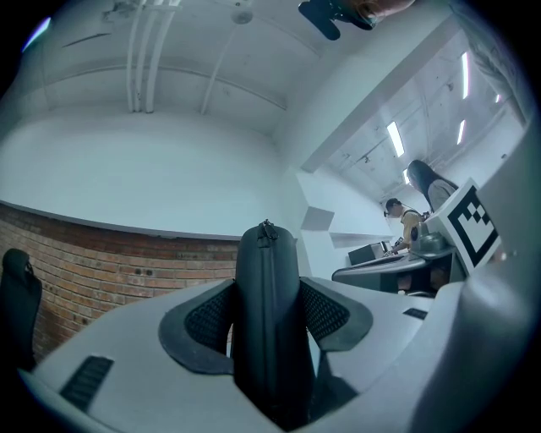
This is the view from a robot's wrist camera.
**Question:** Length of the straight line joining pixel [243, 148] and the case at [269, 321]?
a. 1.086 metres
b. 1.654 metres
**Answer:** b.

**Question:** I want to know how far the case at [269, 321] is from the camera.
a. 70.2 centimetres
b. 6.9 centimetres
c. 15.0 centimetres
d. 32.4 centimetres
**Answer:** b.

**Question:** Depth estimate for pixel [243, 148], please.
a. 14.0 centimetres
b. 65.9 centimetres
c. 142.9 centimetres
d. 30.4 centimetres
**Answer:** c.

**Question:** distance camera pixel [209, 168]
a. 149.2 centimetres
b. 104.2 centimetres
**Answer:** b.

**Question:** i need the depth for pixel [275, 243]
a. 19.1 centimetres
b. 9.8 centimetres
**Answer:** b.

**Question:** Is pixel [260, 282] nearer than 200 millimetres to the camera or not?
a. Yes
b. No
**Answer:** a.

